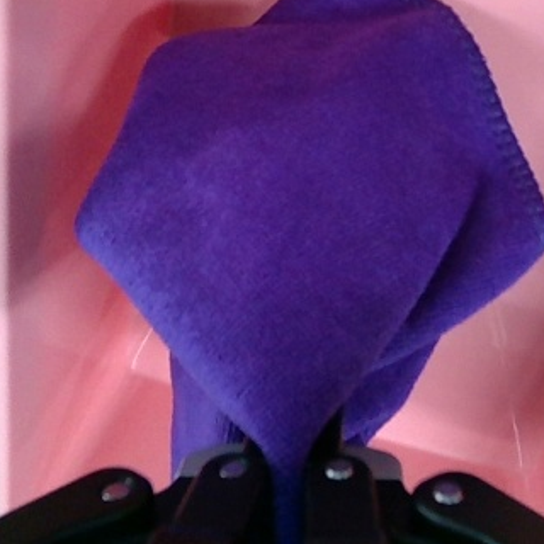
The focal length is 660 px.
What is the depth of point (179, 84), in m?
0.177
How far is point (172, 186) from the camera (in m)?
0.157
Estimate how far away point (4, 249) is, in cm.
17.9
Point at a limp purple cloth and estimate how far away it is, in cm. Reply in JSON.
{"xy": [313, 196], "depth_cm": 15.8}
